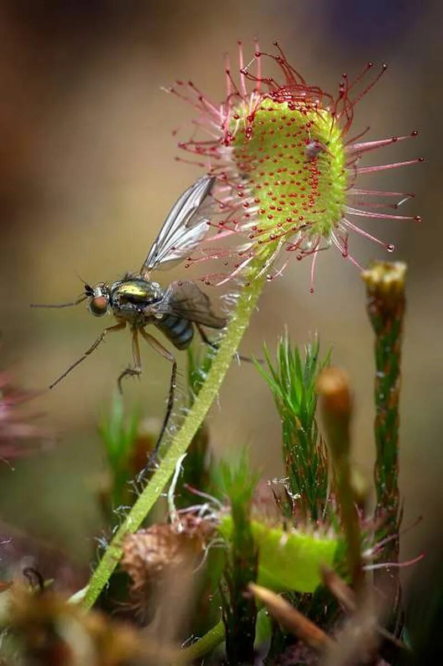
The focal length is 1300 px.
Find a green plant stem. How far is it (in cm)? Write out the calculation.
Location: (386, 408)
Opposite edges: (386, 262), (393, 608)
Size in pixels = √((393 - 386)² + (608 - 262)²) = 346 px
Real size ≈ 1.1 cm
Distance = focal length × real size / size in pixels = 1300 × 1.1 / 346 = 4.1 cm
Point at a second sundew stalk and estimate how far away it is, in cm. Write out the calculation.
Location: (180, 436)
Opposite edges: (87, 607), (263, 279)
Size in pixels = √((263 - 87)² + (607 - 279)²) = 372 px
Real size ≈ 1.2 cm
Distance = focal length × real size / size in pixels = 1300 × 1.2 / 372 = 4.2 cm
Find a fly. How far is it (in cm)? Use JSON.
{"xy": [155, 298], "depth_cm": 4.8}
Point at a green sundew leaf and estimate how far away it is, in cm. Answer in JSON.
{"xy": [288, 555], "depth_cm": 4.0}
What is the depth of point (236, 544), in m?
0.040
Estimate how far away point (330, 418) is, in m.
0.037
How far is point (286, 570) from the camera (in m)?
0.041
